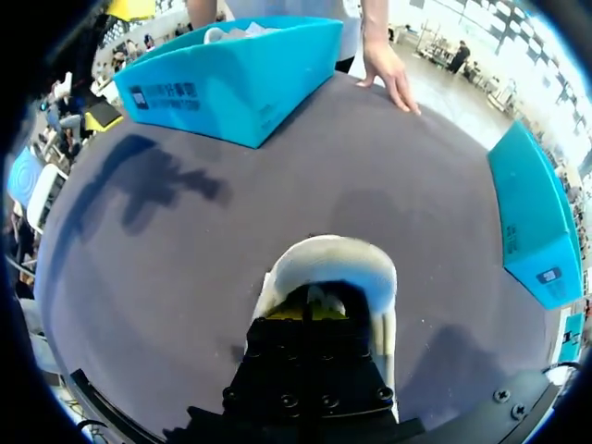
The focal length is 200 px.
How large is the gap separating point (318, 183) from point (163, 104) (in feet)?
0.883

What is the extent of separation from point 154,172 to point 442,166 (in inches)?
17.04

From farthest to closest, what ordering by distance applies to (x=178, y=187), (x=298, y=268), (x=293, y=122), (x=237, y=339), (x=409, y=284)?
1. (x=293, y=122)
2. (x=178, y=187)
3. (x=409, y=284)
4. (x=237, y=339)
5. (x=298, y=268)

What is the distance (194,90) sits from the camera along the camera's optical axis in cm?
15.4

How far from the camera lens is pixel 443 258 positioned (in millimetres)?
186

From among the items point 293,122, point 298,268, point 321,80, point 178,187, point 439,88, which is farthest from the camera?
point 439,88

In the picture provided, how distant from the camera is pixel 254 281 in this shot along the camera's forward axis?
0.164 metres

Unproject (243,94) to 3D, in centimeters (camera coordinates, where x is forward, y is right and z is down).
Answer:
(15.1, -6.4, -13.0)

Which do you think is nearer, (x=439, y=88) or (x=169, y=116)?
(x=169, y=116)

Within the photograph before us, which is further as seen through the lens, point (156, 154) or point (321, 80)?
point (321, 80)

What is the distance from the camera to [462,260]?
0.187m

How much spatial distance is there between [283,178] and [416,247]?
0.541ft

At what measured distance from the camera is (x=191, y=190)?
194 millimetres

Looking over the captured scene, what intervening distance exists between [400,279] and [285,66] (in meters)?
0.267

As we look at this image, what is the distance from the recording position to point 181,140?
8.88 inches

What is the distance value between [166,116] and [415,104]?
47.2 cm

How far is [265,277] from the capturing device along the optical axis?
0.166 metres

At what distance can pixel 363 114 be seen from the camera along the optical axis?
272 mm

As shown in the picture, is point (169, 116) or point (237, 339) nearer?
point (237, 339)

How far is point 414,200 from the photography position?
8.36 inches

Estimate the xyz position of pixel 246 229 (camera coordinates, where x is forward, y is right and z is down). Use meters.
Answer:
(0.182, -0.060, 0.002)

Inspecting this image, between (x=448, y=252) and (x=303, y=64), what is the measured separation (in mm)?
312

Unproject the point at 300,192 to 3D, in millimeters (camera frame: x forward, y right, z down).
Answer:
(202, -9, -36)
